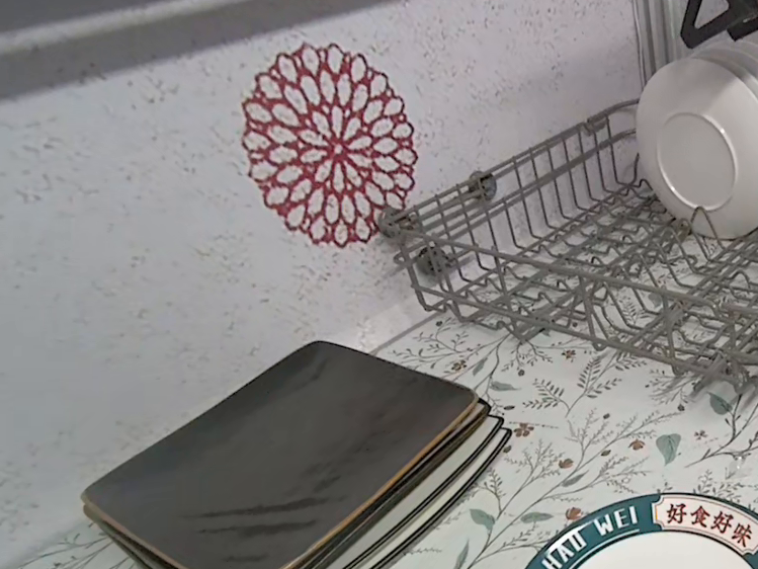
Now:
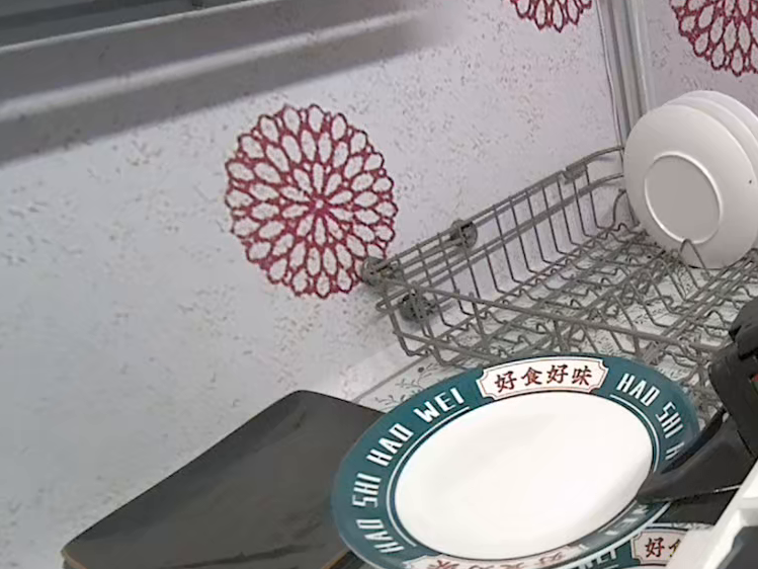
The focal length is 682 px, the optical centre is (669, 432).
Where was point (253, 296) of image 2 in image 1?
[271, 242]
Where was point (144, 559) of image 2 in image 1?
[163, 506]
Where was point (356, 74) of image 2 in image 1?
[377, 12]
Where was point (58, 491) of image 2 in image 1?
[77, 434]
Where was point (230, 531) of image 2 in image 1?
[249, 481]
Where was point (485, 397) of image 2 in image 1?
moved
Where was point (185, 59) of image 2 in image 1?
out of view
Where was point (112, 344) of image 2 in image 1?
[130, 288]
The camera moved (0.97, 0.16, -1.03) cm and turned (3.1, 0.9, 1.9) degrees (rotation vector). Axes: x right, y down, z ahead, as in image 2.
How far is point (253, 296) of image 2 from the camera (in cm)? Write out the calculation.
Match in image 1: (271, 242)
Lens distortion: small, but non-square pixels can throw off triangulation
Estimated depth ≈ 65.1 cm
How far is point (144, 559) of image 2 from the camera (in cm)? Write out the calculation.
Match in image 1: (163, 506)
Lens distortion: small, but non-square pixels can throw off triangulation
Estimated depth ≈ 45.0 cm
